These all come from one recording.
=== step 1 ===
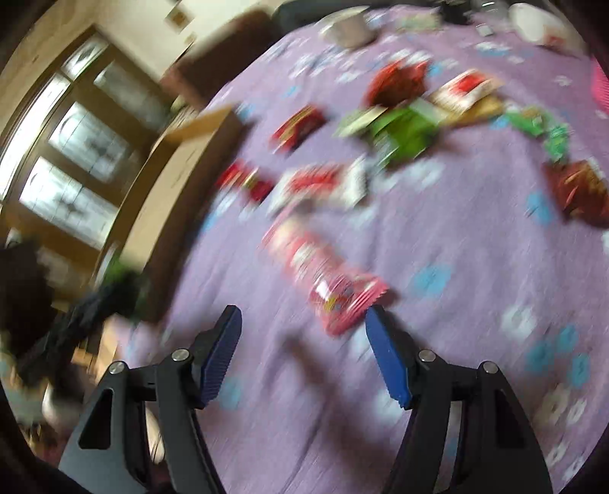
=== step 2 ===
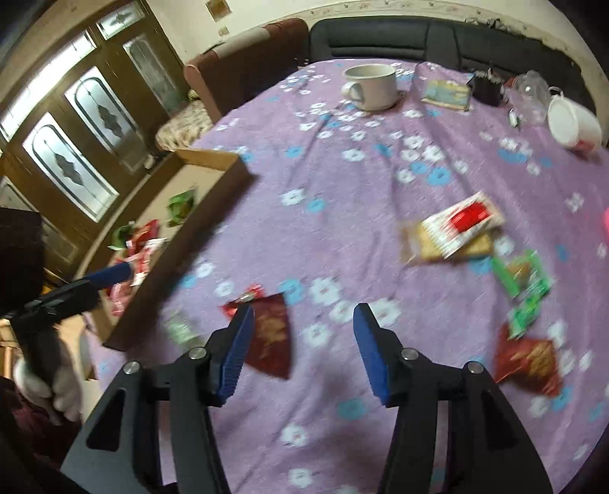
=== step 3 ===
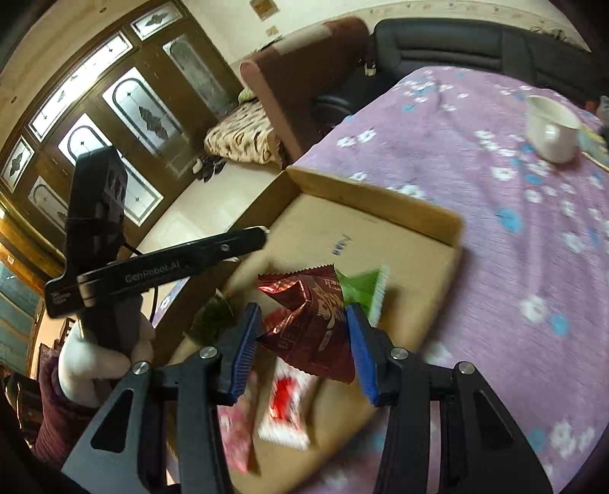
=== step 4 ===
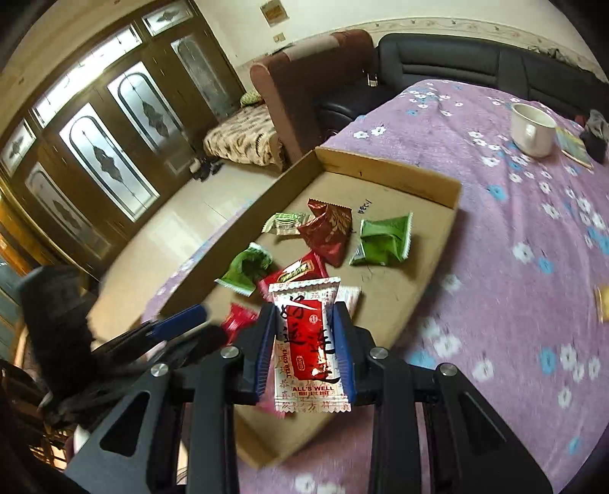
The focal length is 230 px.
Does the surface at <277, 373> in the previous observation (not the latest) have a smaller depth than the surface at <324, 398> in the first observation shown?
no
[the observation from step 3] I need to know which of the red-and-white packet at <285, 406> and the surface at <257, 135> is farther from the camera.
the surface at <257, 135>
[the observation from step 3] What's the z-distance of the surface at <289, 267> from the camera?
22.4cm
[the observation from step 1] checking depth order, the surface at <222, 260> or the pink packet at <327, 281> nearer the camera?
the pink packet at <327, 281>
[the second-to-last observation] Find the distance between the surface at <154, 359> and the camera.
21.6cm
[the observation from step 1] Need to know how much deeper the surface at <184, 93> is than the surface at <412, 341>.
93.9cm
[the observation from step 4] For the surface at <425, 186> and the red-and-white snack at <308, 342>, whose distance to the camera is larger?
the surface at <425, 186>
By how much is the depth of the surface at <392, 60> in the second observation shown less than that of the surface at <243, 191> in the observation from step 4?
154.8cm
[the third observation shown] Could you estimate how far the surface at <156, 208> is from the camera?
251.2cm
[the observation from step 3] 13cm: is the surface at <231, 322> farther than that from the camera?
yes
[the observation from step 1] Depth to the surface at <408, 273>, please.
12.1cm
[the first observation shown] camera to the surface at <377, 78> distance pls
14.0cm
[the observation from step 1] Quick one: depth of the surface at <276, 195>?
19.1cm
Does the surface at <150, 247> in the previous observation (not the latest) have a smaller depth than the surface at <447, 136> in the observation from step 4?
no
